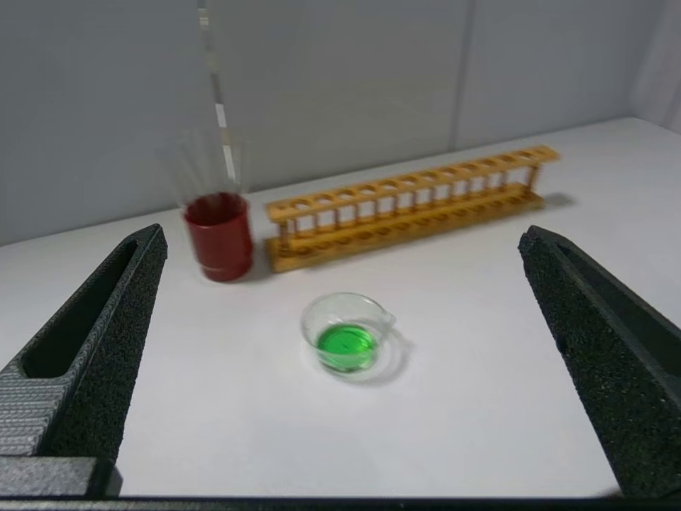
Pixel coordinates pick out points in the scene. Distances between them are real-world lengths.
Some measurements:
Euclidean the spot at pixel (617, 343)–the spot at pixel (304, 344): 16.3 in
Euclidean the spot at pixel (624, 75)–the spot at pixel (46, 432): 41.0 in
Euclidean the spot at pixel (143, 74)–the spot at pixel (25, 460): 25.2 in
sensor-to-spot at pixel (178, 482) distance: 14.6 in
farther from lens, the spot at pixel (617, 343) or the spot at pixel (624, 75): The spot at pixel (624, 75)
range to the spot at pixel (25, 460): 2.3 in
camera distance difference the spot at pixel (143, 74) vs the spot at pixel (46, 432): 20.9 in
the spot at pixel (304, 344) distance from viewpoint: 19.1 in
